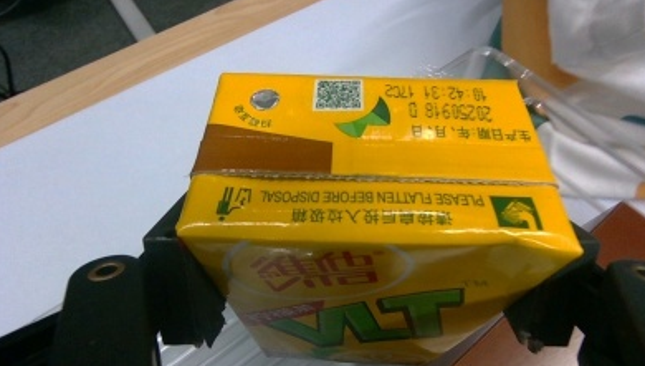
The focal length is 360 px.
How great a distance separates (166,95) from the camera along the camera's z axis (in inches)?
11.33

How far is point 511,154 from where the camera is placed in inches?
2.79

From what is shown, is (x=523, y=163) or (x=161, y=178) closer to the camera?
(x=523, y=163)

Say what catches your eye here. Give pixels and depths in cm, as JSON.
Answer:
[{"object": "yellow drink carton", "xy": [372, 227], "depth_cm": 6.3}]

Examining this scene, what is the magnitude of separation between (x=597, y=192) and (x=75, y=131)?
368 millimetres

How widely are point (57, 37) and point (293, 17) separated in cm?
142.6

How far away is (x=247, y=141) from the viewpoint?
0.240ft

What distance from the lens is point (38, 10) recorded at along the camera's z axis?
1.397 m

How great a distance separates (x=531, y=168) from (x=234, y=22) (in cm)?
35.9

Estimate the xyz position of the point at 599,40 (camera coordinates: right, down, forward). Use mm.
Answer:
(133, -68, 172)

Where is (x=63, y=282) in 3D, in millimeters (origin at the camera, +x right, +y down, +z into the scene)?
(-155, 60, 212)

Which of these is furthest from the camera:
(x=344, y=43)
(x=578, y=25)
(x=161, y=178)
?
(x=344, y=43)

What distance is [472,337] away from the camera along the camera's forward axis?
0.143 meters

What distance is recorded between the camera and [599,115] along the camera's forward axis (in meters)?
0.217

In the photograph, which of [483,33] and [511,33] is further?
[483,33]

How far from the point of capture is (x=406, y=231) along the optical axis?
0.063 metres

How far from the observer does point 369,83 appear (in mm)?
81

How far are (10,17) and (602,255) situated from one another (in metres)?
1.923
